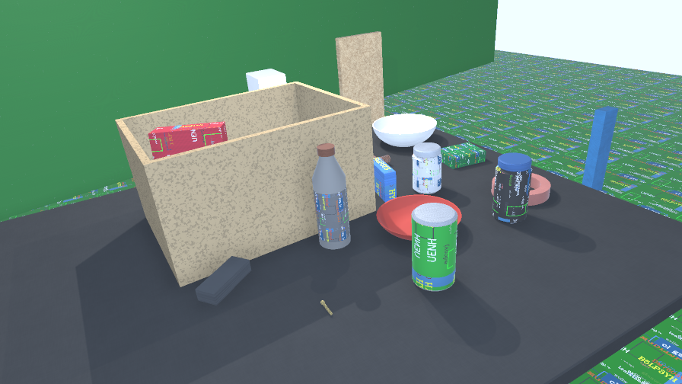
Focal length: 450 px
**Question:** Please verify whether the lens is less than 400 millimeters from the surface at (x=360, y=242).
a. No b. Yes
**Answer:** a

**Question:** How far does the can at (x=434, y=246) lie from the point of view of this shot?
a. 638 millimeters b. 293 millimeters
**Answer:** a

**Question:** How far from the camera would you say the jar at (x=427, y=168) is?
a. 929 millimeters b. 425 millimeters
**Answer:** a

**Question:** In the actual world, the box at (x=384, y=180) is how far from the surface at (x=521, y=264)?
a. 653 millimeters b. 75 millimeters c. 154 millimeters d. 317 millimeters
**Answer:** d

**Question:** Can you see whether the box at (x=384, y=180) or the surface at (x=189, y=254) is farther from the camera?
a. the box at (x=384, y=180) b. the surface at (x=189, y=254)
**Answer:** a

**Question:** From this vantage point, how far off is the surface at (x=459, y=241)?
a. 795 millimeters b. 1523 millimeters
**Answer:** a

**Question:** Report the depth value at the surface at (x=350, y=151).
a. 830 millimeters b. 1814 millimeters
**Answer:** a

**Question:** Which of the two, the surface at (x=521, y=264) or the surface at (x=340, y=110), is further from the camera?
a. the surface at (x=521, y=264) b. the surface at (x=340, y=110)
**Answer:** b

